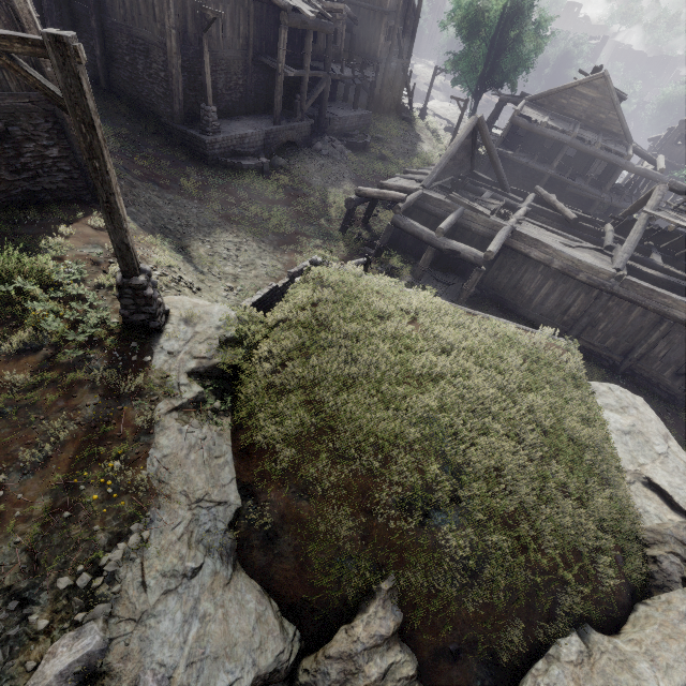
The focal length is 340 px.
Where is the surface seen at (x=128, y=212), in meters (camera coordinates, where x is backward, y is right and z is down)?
(-12.17, -7.63, -4.62)

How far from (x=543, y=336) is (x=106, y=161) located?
11.3 meters

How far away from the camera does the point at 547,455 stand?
6758 millimetres

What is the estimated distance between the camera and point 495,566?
5.53m

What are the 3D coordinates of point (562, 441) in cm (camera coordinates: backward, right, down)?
(-716, 458, 205)

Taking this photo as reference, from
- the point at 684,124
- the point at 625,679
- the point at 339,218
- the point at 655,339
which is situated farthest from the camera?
the point at 684,124

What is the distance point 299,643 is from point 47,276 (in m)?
8.92

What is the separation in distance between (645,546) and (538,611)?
13.0 ft

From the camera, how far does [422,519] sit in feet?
18.7

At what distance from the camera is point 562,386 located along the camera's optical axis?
8344 millimetres

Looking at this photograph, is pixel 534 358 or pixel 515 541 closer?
pixel 515 541

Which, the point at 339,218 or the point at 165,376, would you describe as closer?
the point at 165,376

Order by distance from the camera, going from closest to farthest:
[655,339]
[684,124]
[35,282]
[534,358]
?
1. [35,282]
2. [534,358]
3. [655,339]
4. [684,124]

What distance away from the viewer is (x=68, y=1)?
54.9ft

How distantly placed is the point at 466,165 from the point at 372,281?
1653 centimetres

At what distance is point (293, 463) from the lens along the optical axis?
592cm

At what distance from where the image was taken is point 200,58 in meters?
15.2

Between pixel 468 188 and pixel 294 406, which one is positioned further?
pixel 468 188

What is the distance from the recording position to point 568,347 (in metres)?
10.1

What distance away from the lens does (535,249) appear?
49.5 feet

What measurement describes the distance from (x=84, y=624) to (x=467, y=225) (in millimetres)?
17331

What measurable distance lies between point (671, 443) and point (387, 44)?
109ft

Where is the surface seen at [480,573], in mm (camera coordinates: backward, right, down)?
(-5469, 2196, 3683)
